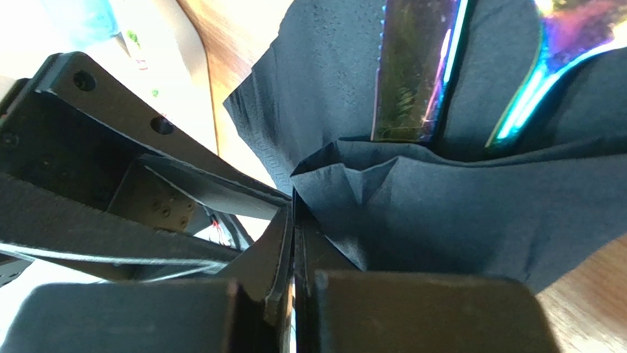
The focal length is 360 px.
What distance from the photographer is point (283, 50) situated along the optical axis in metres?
0.13

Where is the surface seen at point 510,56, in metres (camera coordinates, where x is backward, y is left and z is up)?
(-0.063, -0.034, 0.021)

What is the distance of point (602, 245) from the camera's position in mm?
65

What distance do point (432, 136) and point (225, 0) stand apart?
0.12 m

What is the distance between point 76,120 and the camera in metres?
0.14

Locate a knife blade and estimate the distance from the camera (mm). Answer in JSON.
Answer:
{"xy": [410, 58], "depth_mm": 79}

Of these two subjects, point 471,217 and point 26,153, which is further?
point 26,153

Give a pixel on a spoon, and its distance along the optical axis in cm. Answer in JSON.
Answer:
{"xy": [569, 24], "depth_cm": 5.3}

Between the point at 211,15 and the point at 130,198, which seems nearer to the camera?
the point at 130,198

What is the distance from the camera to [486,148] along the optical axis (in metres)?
0.07

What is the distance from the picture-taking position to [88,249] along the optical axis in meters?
0.12

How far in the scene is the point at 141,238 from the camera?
0.436 ft

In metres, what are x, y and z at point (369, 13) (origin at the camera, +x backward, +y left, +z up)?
(-0.086, -0.013, 0.039)

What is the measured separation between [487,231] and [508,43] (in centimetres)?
4.0

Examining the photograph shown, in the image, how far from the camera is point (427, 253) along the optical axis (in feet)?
0.34

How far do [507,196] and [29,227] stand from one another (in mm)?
138

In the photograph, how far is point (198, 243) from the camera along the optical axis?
0.465 ft

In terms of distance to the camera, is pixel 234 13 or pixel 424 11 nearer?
pixel 424 11

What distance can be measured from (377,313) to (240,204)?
0.14 m
